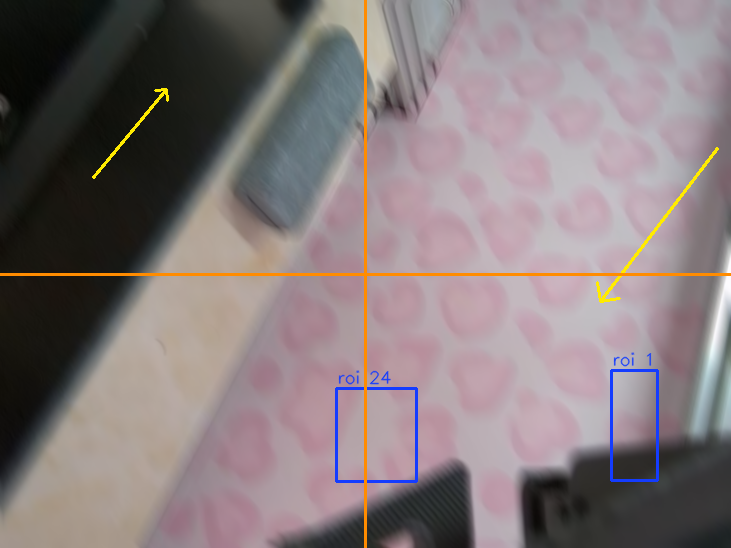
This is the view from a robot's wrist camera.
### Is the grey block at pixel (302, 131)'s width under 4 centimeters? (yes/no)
No.

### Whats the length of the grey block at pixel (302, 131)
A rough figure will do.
16 centimeters.

